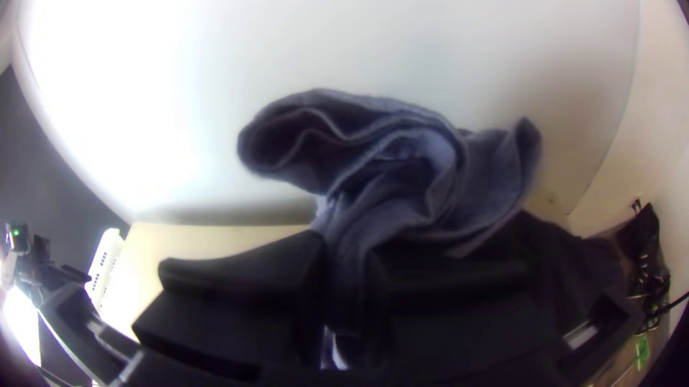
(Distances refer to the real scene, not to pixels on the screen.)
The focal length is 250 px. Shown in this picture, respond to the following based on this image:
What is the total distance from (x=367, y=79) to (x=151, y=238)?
74.0 cm

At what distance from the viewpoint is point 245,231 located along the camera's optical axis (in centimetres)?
46.5

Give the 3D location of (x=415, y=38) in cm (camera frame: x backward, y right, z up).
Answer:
(-29.1, 9.5, 16.9)

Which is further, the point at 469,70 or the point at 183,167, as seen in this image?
the point at 183,167

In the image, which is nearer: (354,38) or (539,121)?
(354,38)

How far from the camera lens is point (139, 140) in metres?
0.491

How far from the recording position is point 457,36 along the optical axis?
0.911 ft

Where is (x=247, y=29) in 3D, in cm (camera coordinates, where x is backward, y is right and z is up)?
(-29.4, -13.9, 19.4)

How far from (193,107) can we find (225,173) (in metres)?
0.188

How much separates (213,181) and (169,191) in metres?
0.254

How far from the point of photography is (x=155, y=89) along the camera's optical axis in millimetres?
375

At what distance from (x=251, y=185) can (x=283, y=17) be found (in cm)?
39.9

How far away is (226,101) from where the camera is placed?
0.390 metres

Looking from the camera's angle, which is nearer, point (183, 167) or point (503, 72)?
point (503, 72)

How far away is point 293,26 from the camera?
0.292 meters

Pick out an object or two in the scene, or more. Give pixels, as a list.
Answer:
- t-shirt [402,164]

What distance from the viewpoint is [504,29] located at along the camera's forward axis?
25.4cm

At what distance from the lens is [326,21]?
0.939ft
